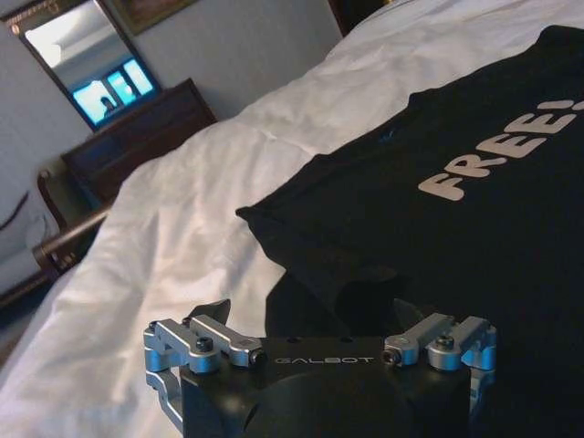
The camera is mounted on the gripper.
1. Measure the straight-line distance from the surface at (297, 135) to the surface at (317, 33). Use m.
3.227
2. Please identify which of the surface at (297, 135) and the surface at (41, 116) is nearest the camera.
surface at (297, 135)
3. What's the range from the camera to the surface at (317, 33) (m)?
3.428
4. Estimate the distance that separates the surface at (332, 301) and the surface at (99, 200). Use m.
3.030
